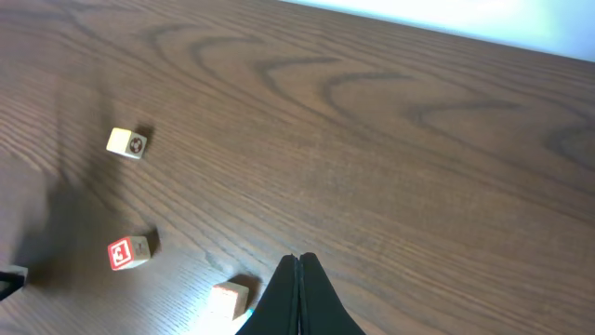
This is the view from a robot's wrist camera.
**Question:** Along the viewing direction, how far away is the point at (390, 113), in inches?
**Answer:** The point at (390, 113) sits about 13 inches away.

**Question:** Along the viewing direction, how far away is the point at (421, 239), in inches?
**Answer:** The point at (421, 239) sits about 12 inches away.

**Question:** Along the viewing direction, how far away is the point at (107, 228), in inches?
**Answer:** The point at (107, 228) sits about 15 inches away.

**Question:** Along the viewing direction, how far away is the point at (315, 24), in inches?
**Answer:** The point at (315, 24) sits about 15 inches away.

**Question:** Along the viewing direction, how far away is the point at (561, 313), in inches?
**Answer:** The point at (561, 313) sits about 10 inches away.

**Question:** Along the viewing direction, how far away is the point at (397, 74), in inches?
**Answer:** The point at (397, 74) sits about 14 inches away.

